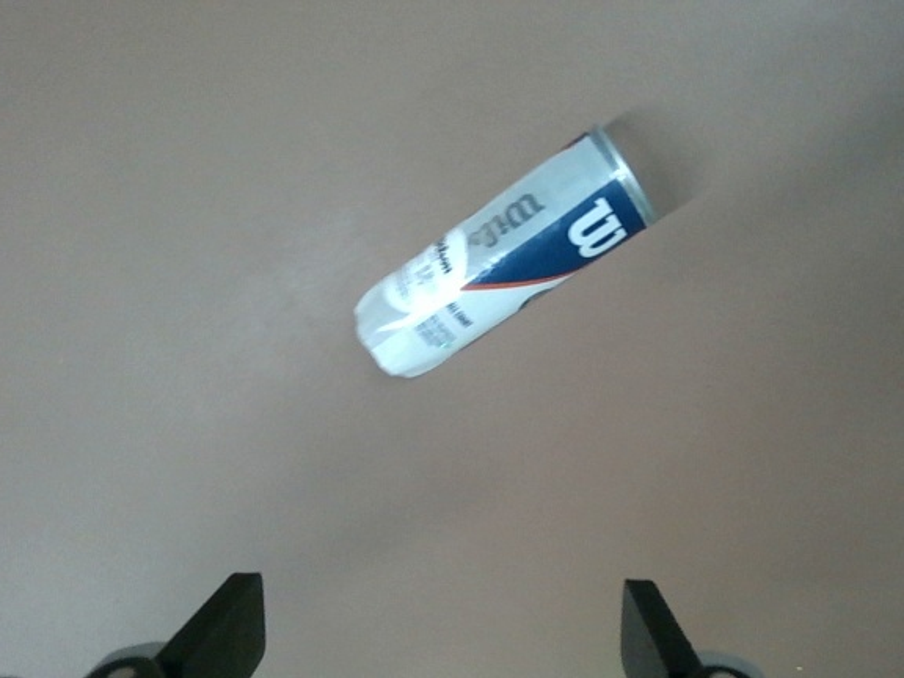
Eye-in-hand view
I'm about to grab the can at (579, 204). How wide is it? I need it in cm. Around 6.9 centimeters.
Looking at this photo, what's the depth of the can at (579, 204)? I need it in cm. Around 37.6 centimeters.
